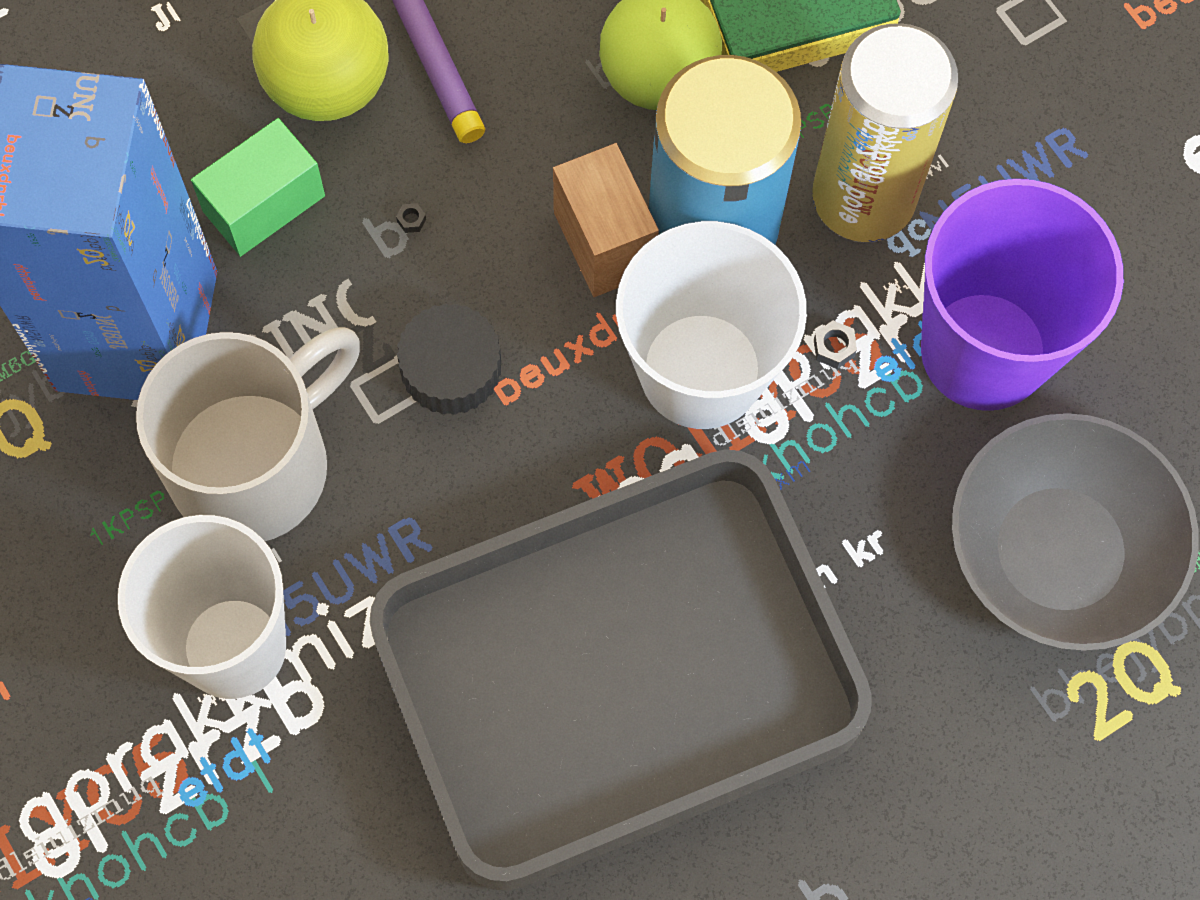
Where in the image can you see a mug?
(242, 426)

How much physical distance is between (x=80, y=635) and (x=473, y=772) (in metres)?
0.198

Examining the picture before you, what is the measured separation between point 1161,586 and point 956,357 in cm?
14.6

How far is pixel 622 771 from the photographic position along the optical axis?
1.021 m

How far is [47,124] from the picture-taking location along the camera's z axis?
2.963ft

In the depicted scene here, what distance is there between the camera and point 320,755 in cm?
102.5

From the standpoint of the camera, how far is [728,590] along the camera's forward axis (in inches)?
41.31

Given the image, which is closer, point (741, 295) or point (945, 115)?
point (945, 115)

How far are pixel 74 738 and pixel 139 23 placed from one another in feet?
1.234

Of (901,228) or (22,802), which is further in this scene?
(901,228)

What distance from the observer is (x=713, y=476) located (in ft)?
3.468

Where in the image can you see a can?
[724,146]

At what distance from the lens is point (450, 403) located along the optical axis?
1065mm

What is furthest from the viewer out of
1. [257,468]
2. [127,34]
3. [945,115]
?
[127,34]

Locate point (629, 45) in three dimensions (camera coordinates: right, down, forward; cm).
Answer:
(1.5, -20.0, 108.7)

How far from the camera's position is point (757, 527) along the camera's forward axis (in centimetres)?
106.0

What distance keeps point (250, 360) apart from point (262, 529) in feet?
0.263

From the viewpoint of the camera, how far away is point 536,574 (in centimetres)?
105.1

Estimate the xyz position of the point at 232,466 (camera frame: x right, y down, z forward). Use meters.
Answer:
(-0.178, 0.008, 1.065)
